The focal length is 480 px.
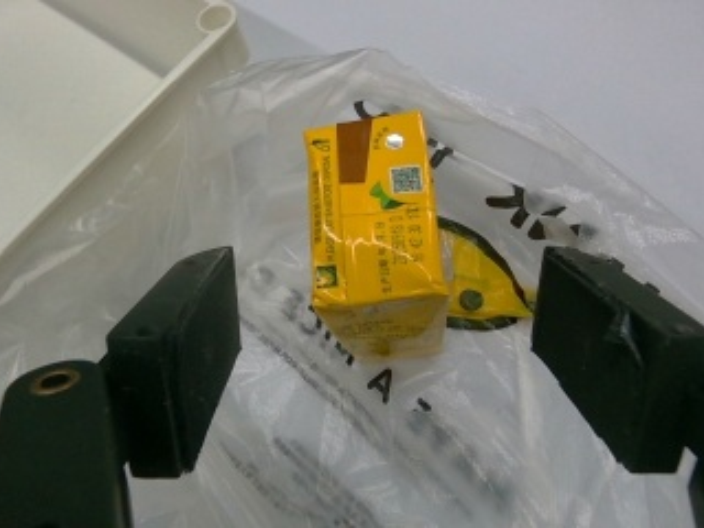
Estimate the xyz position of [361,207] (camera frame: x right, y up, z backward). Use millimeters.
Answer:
(3, 17, -146)

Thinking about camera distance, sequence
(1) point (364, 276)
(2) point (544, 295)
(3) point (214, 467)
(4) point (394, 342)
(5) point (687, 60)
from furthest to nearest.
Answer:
(5) point (687, 60) > (3) point (214, 467) > (4) point (394, 342) > (1) point (364, 276) > (2) point (544, 295)

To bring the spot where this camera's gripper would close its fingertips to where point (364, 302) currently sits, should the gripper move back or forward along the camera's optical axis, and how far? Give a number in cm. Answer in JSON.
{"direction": "forward", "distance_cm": 2.7}

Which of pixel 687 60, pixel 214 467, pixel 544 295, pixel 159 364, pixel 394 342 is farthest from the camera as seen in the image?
pixel 687 60

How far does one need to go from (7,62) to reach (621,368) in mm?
421

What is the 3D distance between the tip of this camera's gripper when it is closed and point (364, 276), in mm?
29

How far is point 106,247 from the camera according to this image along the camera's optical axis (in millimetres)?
210

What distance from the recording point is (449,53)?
0.29 meters

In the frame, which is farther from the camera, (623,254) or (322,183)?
(623,254)

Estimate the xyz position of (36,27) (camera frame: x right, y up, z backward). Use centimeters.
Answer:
(-22.9, 17.1, -34.7)

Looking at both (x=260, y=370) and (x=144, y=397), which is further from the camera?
(x=260, y=370)

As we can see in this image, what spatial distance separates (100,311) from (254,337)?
0.07 metres

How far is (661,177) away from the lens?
24.6 cm

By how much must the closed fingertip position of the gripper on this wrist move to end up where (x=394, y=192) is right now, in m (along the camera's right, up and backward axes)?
(0.002, 0.028, -0.034)

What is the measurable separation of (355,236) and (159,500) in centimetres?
16.9

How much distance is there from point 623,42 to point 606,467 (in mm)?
236

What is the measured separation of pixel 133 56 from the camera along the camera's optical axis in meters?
0.32

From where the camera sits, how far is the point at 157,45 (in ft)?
0.97

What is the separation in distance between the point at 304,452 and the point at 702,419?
18.4cm

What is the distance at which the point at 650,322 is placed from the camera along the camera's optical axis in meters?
0.07

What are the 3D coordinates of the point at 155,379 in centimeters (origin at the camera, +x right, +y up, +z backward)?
(-2.8, -1.6, -6.8)

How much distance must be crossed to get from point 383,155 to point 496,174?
10.5 cm

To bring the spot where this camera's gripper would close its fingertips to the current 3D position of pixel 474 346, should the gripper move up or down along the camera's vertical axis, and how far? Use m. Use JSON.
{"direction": "down", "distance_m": 0.034}

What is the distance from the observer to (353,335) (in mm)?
176

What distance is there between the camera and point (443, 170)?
25.0 centimetres

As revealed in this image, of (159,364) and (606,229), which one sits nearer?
(159,364)

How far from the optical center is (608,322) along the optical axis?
77mm
